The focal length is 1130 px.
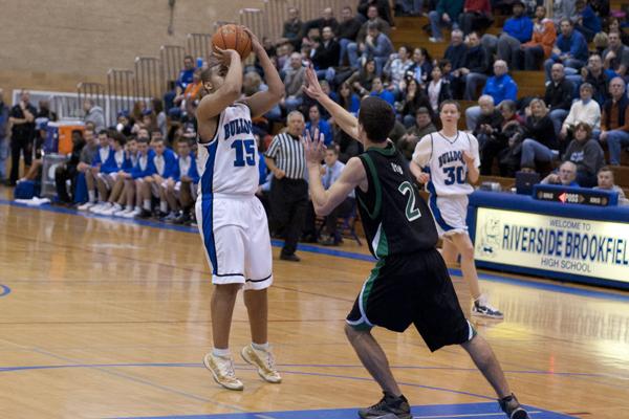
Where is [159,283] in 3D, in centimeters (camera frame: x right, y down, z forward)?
(-163, 78, 1192)

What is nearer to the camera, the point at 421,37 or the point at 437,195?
the point at 437,195

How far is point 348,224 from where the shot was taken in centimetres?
1827

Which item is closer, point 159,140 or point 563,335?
point 563,335

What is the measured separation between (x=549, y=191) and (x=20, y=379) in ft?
30.6

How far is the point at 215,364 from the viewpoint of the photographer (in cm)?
686

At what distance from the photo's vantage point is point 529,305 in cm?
1205

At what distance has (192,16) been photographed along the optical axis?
28969mm

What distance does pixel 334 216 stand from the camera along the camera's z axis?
17703 millimetres

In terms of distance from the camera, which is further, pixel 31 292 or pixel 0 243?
pixel 0 243

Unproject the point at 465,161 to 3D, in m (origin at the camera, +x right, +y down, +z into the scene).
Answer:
(1.48, -0.47, 11.05)

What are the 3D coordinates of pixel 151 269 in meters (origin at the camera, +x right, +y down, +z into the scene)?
(-1.89, 0.70, 13.07)

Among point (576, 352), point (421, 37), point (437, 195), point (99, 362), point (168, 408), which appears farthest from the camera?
point (421, 37)

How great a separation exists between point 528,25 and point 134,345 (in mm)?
14487

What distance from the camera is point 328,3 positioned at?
28766mm

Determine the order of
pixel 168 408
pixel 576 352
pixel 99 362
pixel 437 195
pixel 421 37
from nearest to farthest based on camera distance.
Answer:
pixel 168 408
pixel 99 362
pixel 576 352
pixel 437 195
pixel 421 37

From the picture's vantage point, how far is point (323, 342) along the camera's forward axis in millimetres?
8828

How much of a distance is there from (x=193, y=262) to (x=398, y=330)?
8196mm

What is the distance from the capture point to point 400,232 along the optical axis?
618 centimetres

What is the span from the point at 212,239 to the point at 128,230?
11.4m

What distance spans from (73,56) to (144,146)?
8.23 metres

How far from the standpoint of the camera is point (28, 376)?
6.76 meters

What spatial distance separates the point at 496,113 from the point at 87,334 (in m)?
10.7
